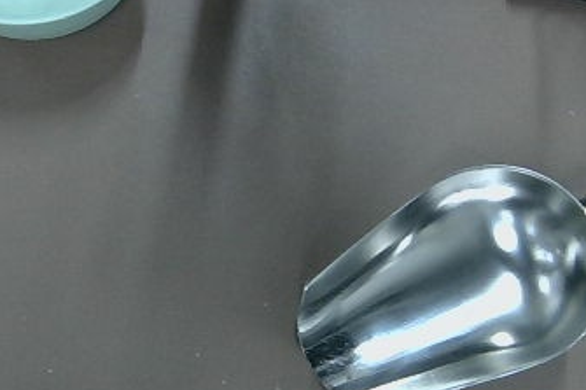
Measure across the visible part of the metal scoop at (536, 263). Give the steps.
Actual span: about 9.2 cm
Edge pixels: (502, 166), (566, 348)
Apparent span = sqrt((566 - 502)^2 + (348 - 166)^2) = 193 px
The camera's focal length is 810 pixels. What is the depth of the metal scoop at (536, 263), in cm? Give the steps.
Distance = focal length * actual span / apparent span = 810 * 9.2 / 193 = 38.6 cm
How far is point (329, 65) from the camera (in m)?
0.462
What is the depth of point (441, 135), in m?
0.449
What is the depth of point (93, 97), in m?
0.456
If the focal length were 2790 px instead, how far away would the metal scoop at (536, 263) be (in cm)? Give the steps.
Distance = focal length * actual span / apparent span = 2790 * 9.2 / 193 = 133.0 cm
